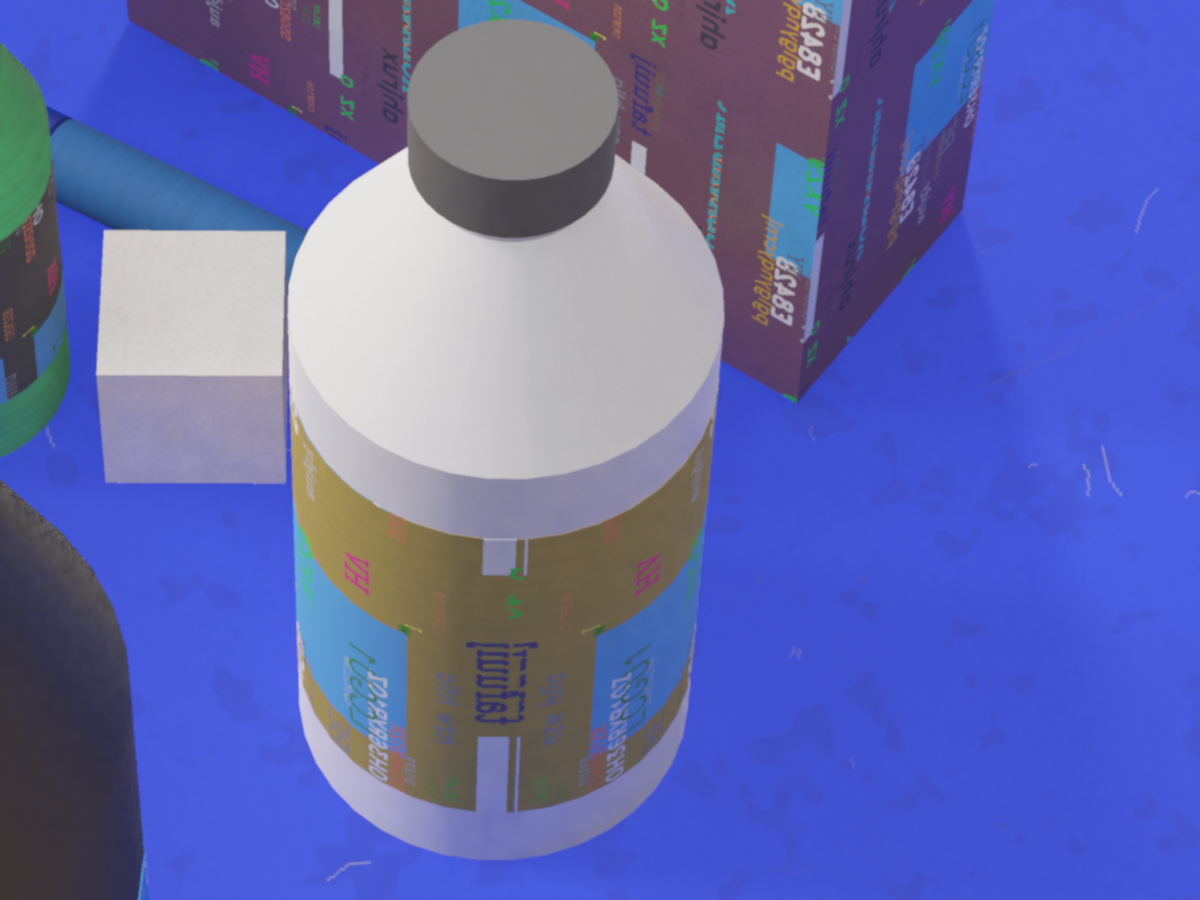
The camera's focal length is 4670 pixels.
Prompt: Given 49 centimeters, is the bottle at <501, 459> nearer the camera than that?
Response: No

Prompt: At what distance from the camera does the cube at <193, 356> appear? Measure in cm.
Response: 78.9 centimeters

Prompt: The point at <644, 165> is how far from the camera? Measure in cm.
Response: 80.4 centimeters

